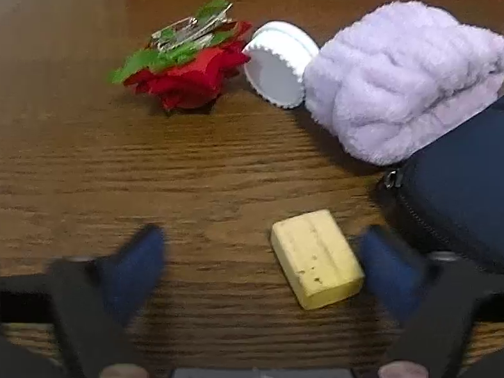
Depth to the yellow block, please.
Options: 302 millimetres | 145 millimetres
145 millimetres
What does the yellow block measure across, in mm?
23 millimetres
